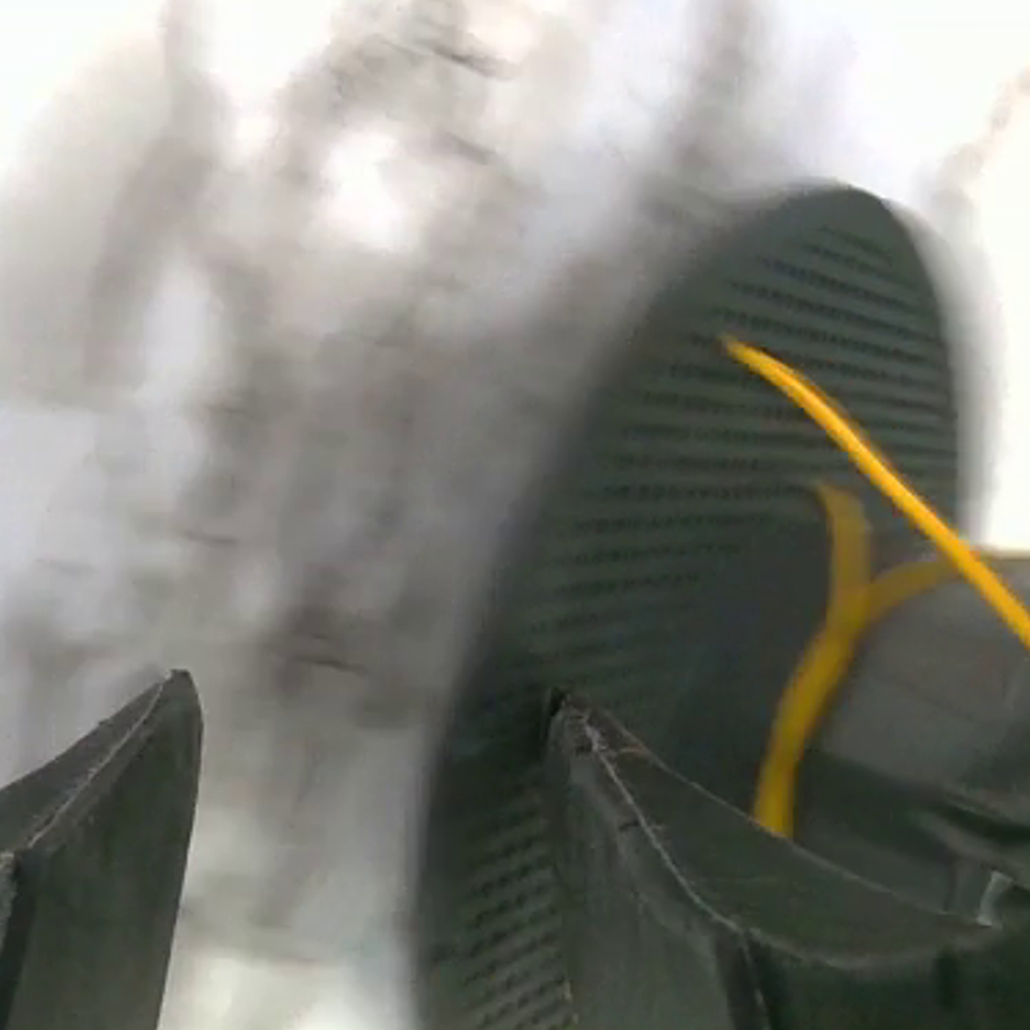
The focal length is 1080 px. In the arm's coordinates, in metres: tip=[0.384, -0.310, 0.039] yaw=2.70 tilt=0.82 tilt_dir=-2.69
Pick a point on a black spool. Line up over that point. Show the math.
Black spool: pixel (711, 535)
Spot straight below the gripper: (307, 672)
Offset right in the picture ≈ 0.090 m
Offset up in the picture ≈ 0.008 m
Picture right, in the arm's axes = (cos(yaw), sin(yaw)) = (cos(2.70), sin(2.70)) = (-0.904, 0.427)
Picture up, in the arm's axes = (-sin(yaw), cos(yaw)) = (-0.427, -0.904)
Move = offset right * picture right + offset up * picture up = 0.090 * (-0.904, 0.427) + 0.008 * (-0.427, -0.904) = (-0.085, 0.031) m
Target = tip + move = (0.384, -0.310) + (-0.085, 0.031) = (0.299, -0.279) m
Length of the move = sqrt((-0.085)^2 + 0.031^2) = 0.090 m
Lined up before the move (within 0.02 m)? 0.090 >= 0.02, so no
